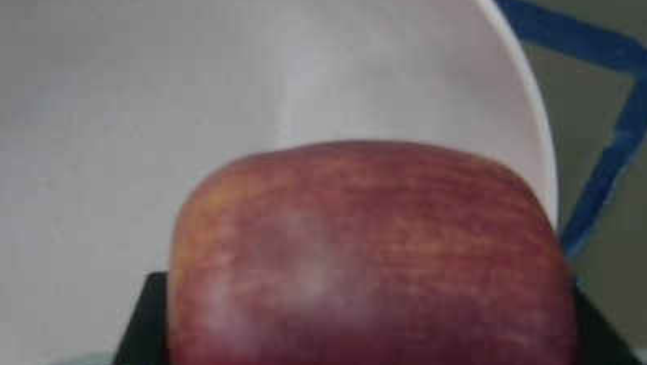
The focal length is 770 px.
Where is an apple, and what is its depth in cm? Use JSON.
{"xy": [373, 309], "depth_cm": 11.1}
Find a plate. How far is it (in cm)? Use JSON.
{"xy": [110, 10], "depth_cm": 19.4}
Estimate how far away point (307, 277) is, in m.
0.113
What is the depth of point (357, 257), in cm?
11.3
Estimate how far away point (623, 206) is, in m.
0.222
